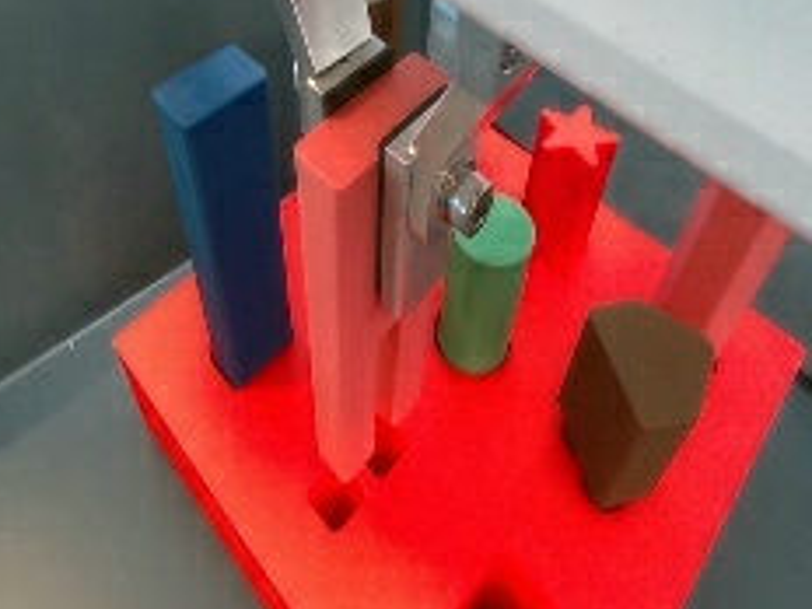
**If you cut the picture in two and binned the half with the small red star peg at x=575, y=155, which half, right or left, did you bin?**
Right.

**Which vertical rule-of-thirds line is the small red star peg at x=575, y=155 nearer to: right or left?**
Right.

